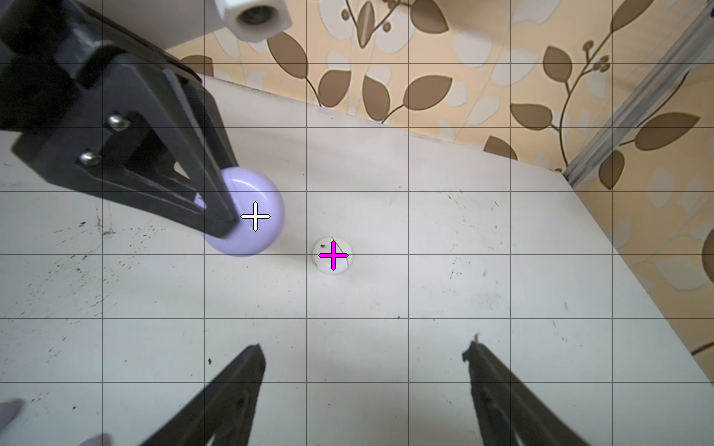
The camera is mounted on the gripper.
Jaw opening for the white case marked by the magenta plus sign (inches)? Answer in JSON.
{"result_in": 2.0}
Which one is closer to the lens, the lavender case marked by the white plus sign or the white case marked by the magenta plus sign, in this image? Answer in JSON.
{"result": "lavender case"}
